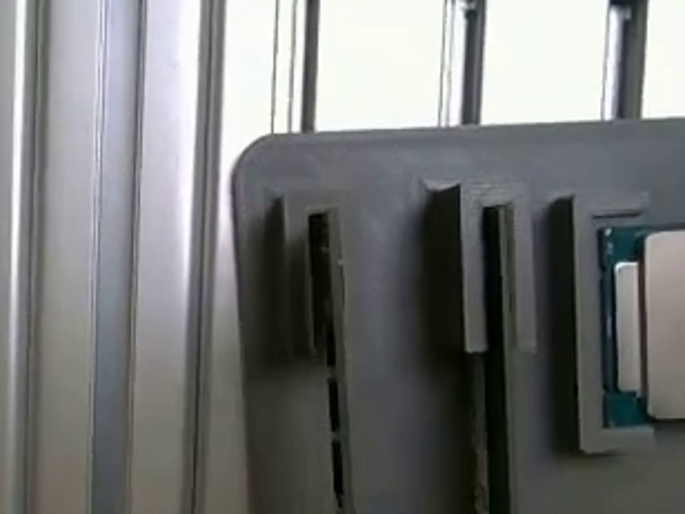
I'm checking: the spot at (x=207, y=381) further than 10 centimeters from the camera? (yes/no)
yes

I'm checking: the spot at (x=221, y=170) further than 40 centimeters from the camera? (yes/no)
no

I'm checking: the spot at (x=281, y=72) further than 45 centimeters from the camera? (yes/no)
no

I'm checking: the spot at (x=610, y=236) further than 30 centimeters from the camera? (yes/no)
no

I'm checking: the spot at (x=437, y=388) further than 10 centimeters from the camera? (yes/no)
yes

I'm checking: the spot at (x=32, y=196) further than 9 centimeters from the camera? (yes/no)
yes

